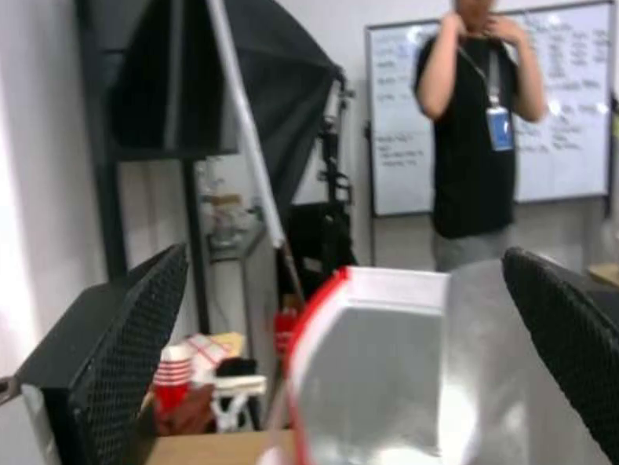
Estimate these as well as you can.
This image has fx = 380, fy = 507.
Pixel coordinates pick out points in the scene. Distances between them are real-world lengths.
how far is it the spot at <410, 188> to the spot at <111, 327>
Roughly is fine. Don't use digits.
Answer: Two hundred sixty centimetres
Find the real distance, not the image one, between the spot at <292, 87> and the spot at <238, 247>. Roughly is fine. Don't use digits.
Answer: Seventy-nine centimetres
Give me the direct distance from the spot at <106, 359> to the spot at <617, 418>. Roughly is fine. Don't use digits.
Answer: Ten centimetres
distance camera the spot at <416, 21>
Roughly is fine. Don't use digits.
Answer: Two hundred forty-one centimetres
